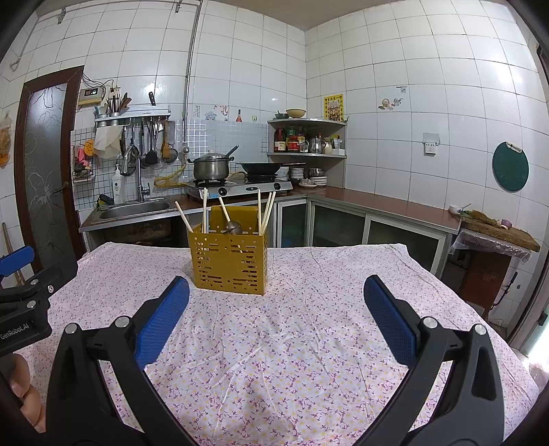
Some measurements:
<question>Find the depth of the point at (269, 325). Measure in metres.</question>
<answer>Looks like 0.330m.</answer>
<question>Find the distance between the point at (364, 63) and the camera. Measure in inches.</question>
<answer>Roughly 57.3in from the viewpoint.</answer>
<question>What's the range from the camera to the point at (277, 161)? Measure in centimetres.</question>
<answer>Approximately 206.2cm.</answer>
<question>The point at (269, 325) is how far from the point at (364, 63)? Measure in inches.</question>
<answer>The distance is about 85.1in.</answer>
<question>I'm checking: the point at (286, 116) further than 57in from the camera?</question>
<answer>Yes.</answer>
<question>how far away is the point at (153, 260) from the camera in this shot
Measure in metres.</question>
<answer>0.523m from the camera.</answer>
